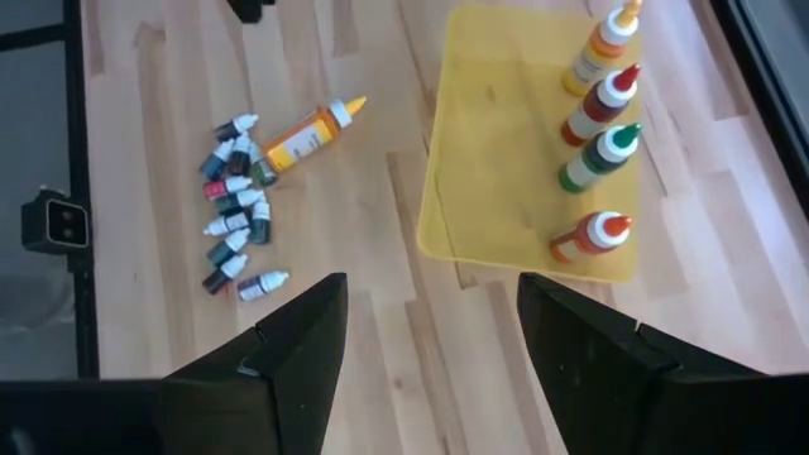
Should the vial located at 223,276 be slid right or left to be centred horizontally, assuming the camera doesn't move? Right.
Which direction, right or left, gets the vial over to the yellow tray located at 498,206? Right.
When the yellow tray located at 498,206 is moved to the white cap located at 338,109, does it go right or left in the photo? Left.
